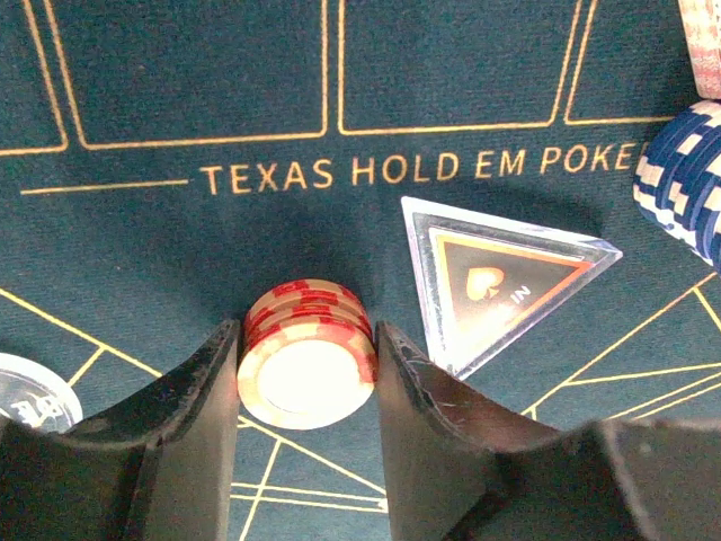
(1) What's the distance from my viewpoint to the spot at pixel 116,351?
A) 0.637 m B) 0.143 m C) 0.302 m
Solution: B
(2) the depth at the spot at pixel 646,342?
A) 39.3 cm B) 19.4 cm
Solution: B
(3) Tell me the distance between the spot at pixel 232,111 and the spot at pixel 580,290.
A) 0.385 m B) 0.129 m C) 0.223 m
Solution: B
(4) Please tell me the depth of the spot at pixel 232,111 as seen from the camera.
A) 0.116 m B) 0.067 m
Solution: A
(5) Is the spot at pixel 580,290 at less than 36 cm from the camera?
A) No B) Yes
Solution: B
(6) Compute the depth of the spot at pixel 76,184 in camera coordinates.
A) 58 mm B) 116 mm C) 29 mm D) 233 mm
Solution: B
